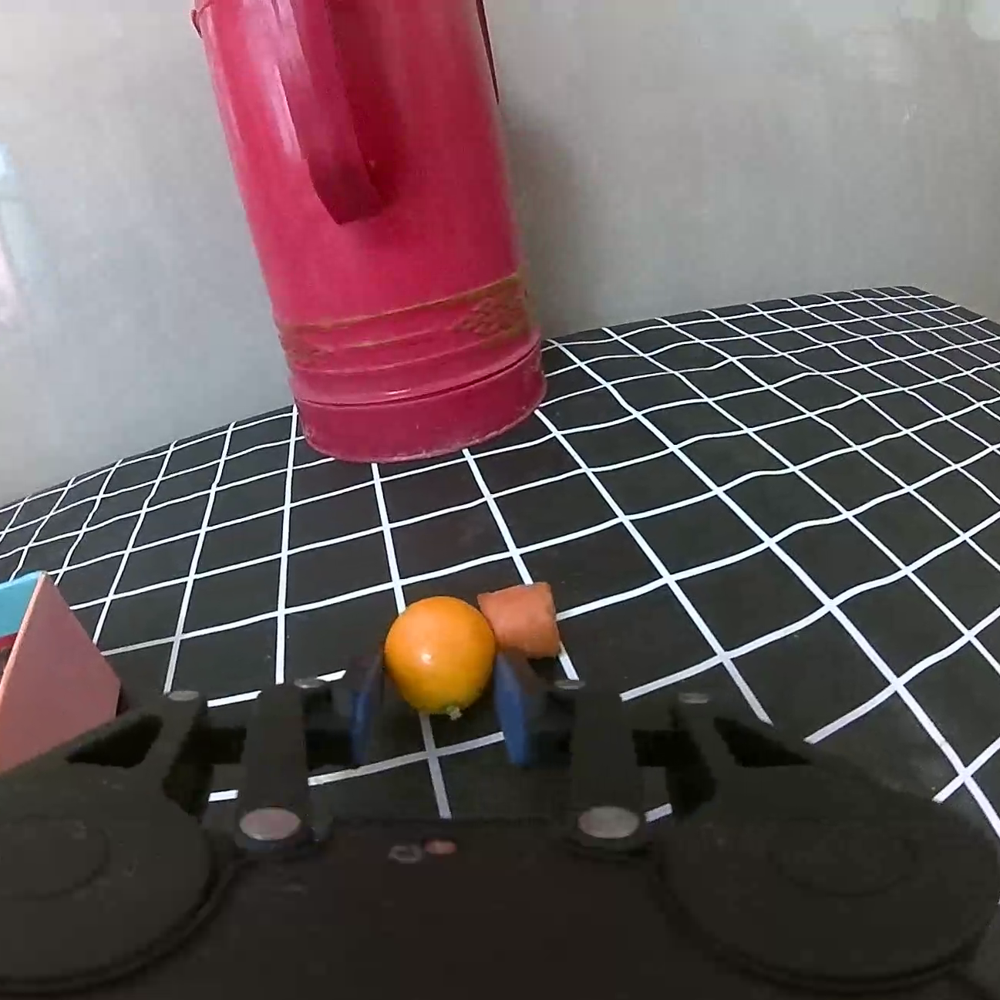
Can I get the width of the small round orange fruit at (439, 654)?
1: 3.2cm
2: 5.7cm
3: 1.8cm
1
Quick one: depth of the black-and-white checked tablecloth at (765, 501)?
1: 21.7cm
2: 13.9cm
1
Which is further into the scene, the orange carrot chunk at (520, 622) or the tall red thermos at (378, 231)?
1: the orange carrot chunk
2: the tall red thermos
2
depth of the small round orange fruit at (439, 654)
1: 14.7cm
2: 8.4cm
1
